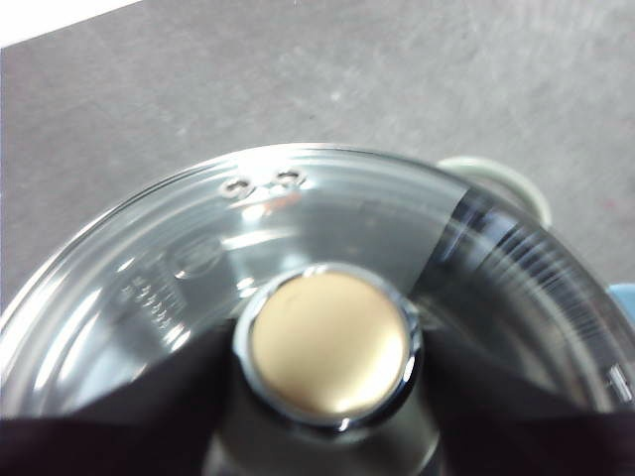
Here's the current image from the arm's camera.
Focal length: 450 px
Input: Check: pixel [387, 139] nearer than 65 cm to camera? Answer yes or no.
Output: Yes
Input: camera to the pale knob @ [329, 342] distance pls
Output: 9.9 cm
Input: What's the depth of pixel [243, 384] in this frame?
Output: 9.7 cm
Input: What distance is pixel [54, 261] from the camera at?
Output: 15.7 cm
Input: Please report the distance between the lens and pixel [25, 103].
Output: 43.6 cm
Input: What's the range from the camera to pixel [213, 452]?
Output: 11.1 cm
Input: What's the as-the-crow-flies distance from pixel [387, 139] to pixel [25, 103]?
Output: 35.0 cm
